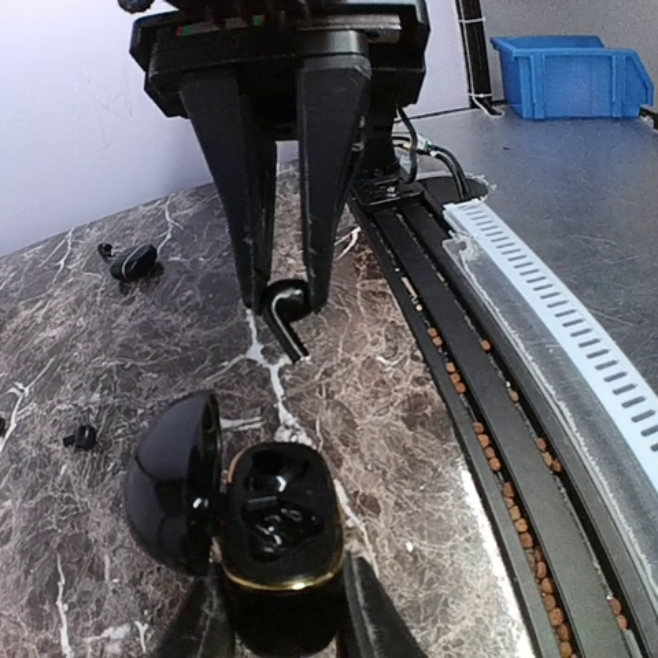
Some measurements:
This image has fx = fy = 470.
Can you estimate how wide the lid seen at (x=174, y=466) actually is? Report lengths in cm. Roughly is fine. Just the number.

2

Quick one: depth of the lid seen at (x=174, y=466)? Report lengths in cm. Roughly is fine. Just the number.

9

